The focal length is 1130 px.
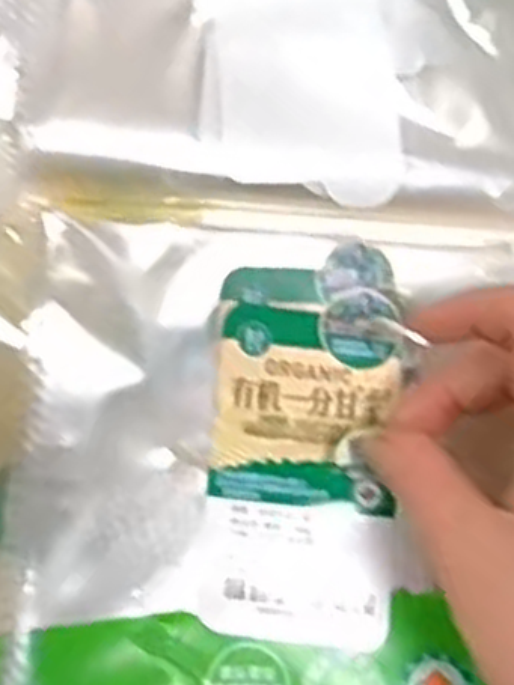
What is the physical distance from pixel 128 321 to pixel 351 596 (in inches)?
4.37

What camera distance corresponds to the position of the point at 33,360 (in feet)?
1.206

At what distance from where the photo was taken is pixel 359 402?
0.380 metres

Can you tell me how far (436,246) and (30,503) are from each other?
159 millimetres

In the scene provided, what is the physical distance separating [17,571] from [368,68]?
0.201 meters

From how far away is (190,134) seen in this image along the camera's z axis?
0.373m

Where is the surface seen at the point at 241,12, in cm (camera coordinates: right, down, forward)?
(-0.5, -11.4, 38.2)

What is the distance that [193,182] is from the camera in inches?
14.73

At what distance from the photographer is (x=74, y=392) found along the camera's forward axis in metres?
0.367

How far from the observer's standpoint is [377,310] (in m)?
0.384

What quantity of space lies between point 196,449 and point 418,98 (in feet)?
0.456

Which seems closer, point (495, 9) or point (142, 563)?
point (142, 563)

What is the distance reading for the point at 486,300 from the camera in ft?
1.081

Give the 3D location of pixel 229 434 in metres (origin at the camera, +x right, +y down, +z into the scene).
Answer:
(-0.009, 0.029, 0.371)

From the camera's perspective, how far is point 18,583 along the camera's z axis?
0.354 metres

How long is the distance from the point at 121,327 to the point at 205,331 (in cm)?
2.8

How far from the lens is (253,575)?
0.366 m

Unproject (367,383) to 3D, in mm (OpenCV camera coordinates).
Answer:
(36, 13, 381)

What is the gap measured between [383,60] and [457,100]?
28 mm
